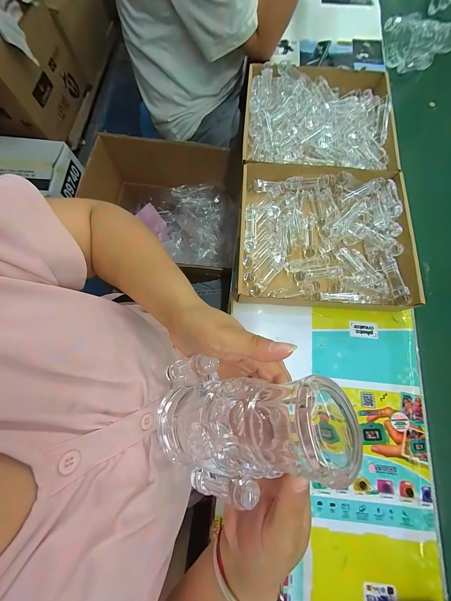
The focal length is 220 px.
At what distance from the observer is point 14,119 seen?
1.181m

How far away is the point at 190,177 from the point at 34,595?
3.110ft

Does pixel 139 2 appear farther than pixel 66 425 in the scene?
Yes

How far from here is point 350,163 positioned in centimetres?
43.7

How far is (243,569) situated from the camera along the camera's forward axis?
166mm

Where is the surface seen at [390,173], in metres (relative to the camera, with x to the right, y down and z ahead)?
(0.319, -0.246, 0.434)

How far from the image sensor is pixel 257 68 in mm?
488

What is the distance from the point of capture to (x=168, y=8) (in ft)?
1.673

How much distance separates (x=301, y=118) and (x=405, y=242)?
1.103ft

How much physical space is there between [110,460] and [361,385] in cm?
38.1

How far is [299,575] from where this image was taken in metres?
0.322

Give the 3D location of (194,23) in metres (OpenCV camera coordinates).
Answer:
(-0.071, -0.639, 0.518)

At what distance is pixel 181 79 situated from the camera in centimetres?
65.8

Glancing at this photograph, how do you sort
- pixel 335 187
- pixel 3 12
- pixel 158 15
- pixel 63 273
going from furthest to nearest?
1. pixel 3 12
2. pixel 158 15
3. pixel 335 187
4. pixel 63 273

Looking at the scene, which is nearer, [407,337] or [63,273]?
[63,273]

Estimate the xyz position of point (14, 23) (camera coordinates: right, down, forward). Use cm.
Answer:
(-98.7, -130.2, 105.4)

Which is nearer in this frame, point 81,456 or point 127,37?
point 81,456

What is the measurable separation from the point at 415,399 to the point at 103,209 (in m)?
0.558

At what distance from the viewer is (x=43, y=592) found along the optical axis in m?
0.142

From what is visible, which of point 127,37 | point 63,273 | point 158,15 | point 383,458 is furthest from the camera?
point 127,37

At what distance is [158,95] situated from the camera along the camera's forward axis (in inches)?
27.38

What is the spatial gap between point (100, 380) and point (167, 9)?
2.633 feet

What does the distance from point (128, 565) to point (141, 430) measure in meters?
0.097
